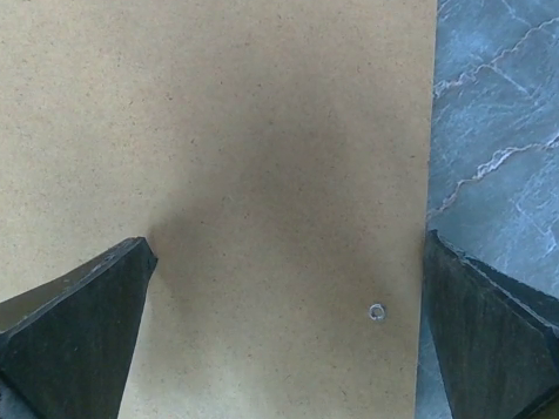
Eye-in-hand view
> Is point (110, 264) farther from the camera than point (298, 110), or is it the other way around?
Point (298, 110).
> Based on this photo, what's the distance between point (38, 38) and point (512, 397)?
16.4 centimetres.
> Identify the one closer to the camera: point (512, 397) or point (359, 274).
Point (512, 397).
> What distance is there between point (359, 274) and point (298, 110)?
5.3 centimetres.
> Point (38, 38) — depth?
16.1 centimetres.
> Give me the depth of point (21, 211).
16.2 centimetres.
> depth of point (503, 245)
14.9 centimetres.
